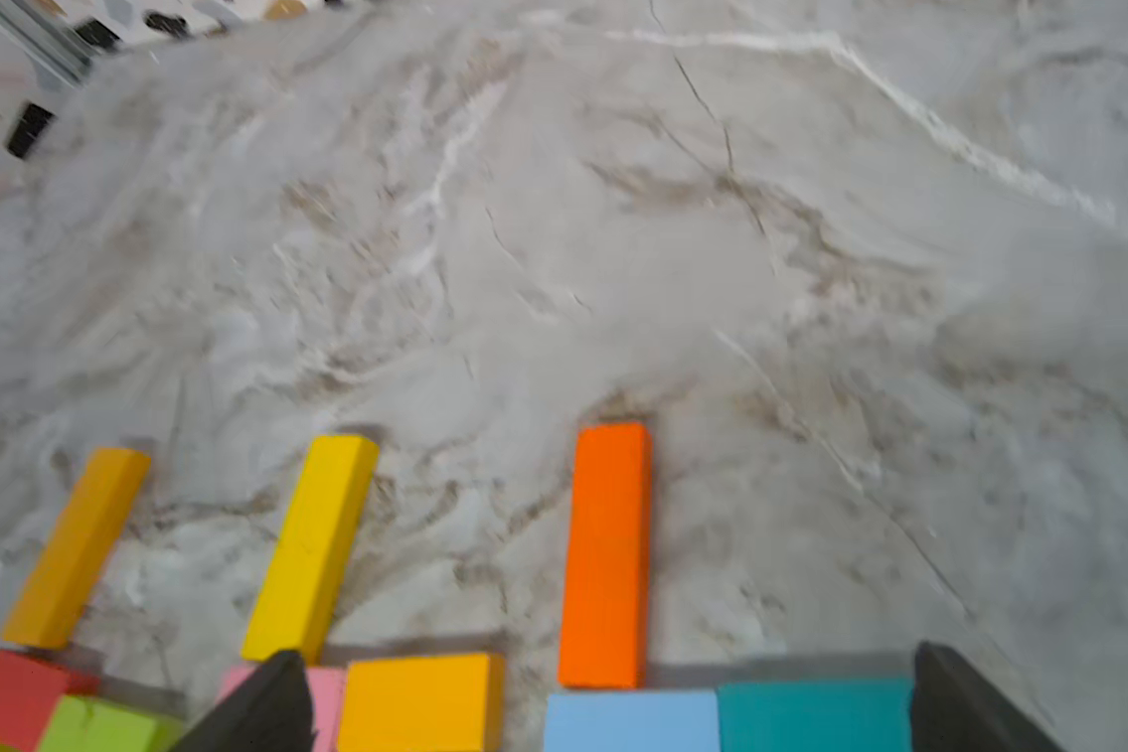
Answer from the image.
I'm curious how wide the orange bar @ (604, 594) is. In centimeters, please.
approx. 3.1 cm
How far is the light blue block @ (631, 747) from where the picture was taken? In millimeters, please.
approx. 217 mm
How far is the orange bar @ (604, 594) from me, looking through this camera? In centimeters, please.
approx. 24.3 cm
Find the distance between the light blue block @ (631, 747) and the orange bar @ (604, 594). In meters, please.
approx. 0.045 m
